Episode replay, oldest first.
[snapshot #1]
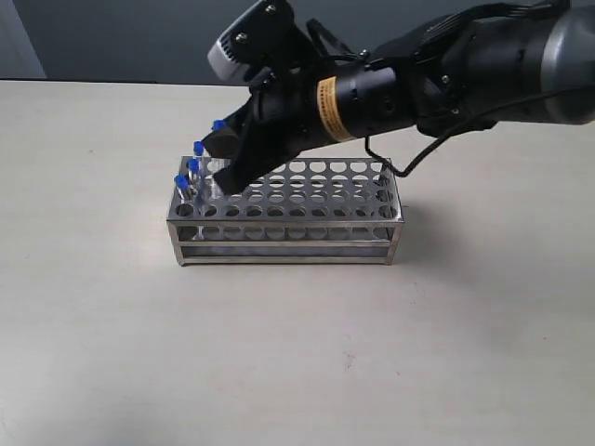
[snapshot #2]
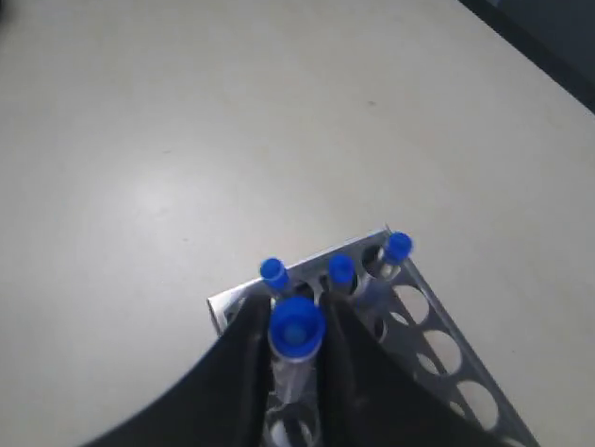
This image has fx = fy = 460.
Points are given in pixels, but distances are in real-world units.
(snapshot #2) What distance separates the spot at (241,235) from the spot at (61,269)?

13.3 cm

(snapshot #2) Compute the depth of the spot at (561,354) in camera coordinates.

31.6 cm

